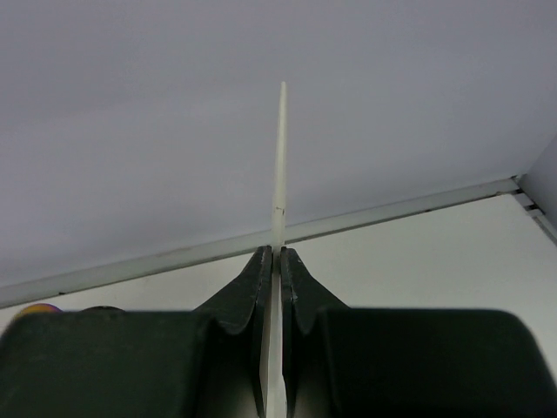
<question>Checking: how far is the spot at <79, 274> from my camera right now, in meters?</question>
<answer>0.412m.</answer>
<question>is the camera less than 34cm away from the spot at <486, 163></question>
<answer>No.</answer>
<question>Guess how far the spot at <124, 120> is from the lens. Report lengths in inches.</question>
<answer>10.6in.</answer>
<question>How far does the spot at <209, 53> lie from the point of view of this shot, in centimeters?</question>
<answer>24.4cm.</answer>
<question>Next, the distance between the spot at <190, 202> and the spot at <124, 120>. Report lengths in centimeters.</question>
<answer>11.9cm.</answer>
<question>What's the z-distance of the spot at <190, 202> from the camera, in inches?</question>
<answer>14.4in.</answer>
